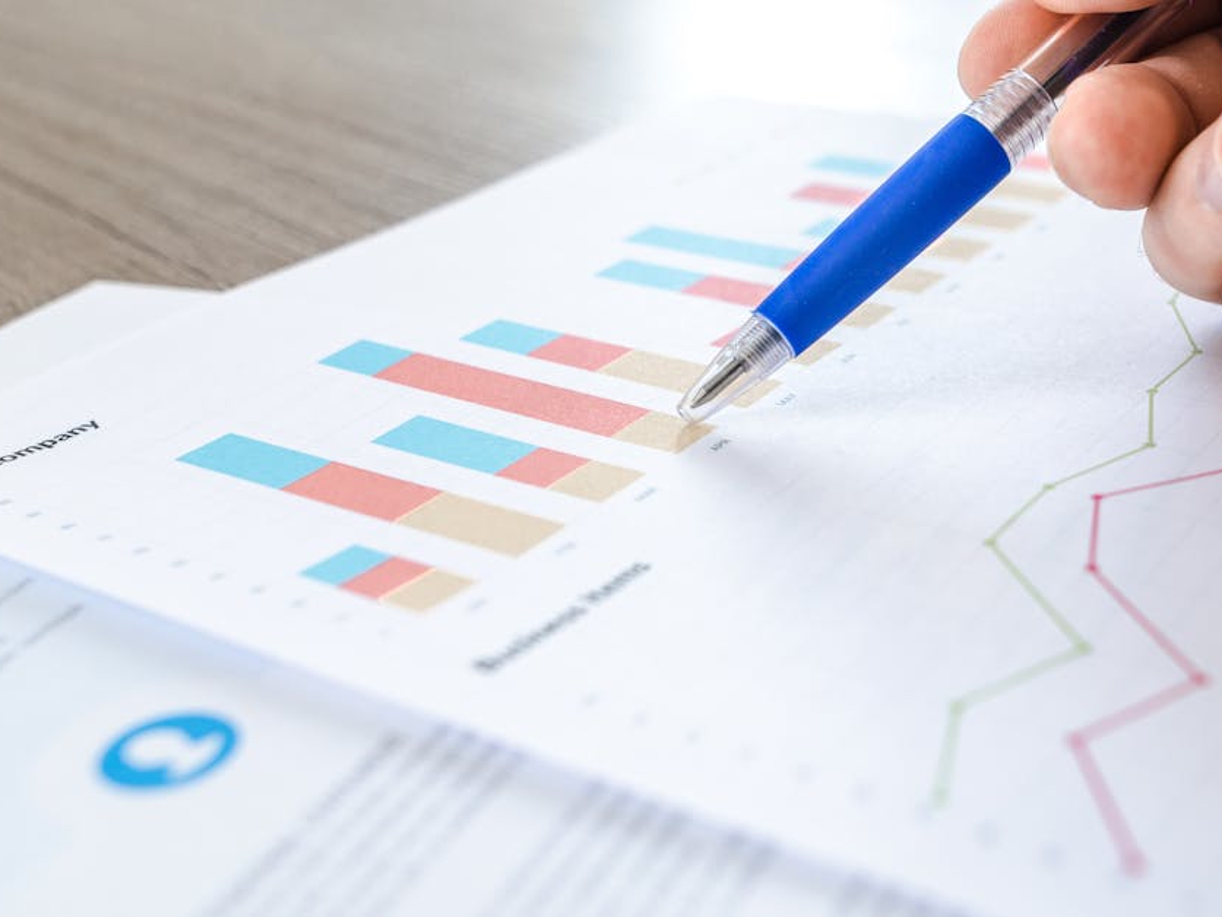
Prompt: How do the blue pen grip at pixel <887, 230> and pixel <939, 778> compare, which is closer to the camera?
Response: Pixel <939, 778>

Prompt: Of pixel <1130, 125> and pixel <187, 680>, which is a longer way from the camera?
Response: Pixel <1130, 125>

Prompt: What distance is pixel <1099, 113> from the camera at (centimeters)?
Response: Approximately 32.4 cm

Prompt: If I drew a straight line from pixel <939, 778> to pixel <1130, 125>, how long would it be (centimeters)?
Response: Approximately 11.4 cm

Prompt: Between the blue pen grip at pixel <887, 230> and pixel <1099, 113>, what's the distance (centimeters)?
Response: Approximately 3.4 cm

